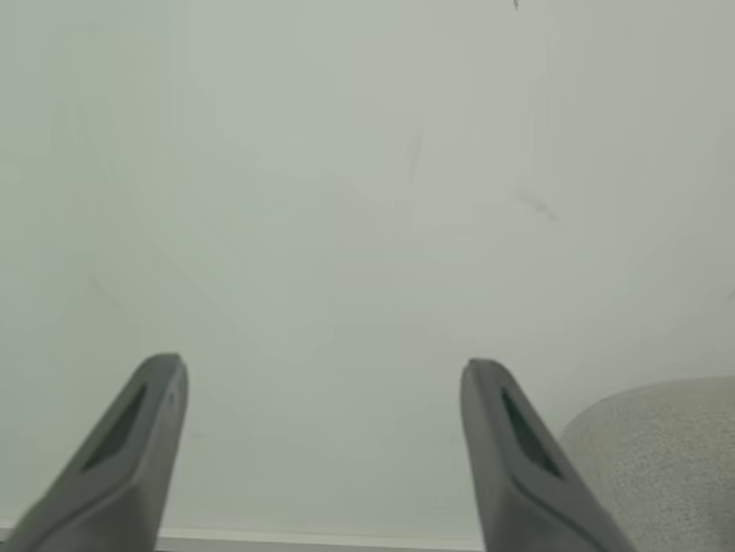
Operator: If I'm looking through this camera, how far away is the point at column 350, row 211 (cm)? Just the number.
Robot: 62.8
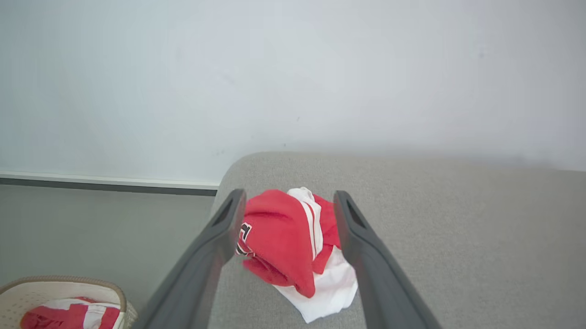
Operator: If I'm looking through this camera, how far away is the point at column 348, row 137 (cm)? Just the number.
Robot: 56.8
